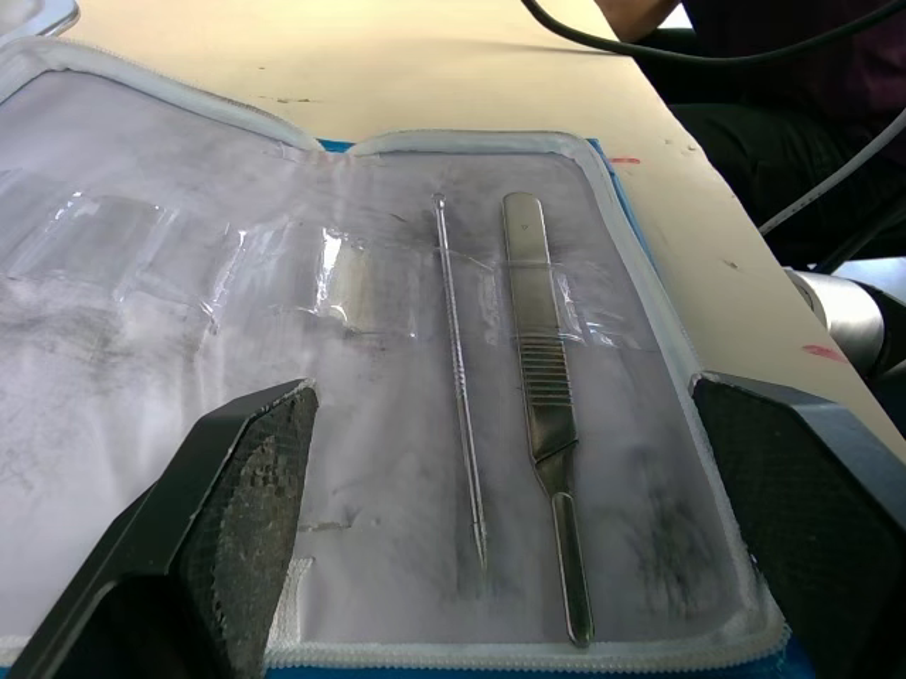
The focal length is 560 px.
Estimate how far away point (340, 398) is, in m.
0.109
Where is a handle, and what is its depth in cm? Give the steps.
Pixel: (581, 623)
Opposite edges: (563, 493), (583, 646)
Apparent size = √((583 - 563)² + (646 - 493)²) = 154 px
Actual size ≈ 2.3 cm
Distance = focal length × actual size / apparent size = 560 × 2.3 / 154 = 8.4 cm
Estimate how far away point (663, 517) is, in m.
0.092
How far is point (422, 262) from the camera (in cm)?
13.9
